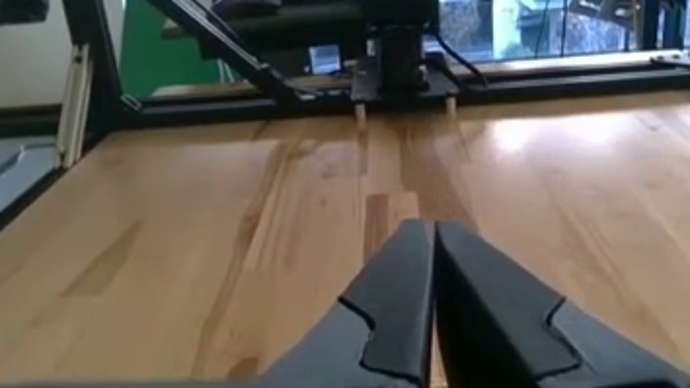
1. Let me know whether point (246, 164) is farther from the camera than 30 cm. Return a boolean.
true
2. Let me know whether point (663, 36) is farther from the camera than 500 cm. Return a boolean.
false
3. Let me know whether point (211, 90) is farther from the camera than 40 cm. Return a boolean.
true
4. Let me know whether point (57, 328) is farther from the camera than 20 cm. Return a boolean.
true
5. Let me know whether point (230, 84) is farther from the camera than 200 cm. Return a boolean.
false
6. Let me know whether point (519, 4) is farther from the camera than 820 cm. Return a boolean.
false
